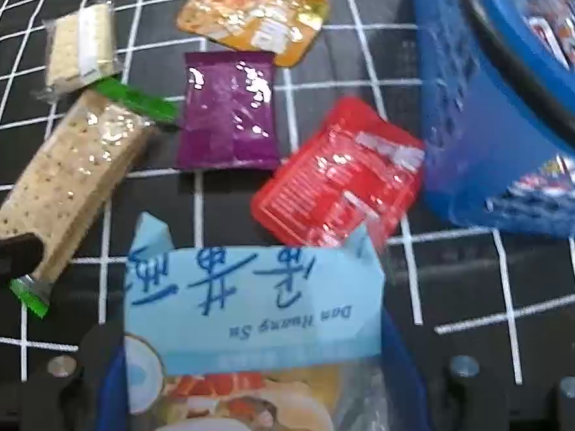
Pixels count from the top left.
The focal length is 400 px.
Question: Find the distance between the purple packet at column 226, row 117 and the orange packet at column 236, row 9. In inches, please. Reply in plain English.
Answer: It's about 3.4 inches.

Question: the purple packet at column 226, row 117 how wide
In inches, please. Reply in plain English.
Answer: Roughly 2.0 inches.

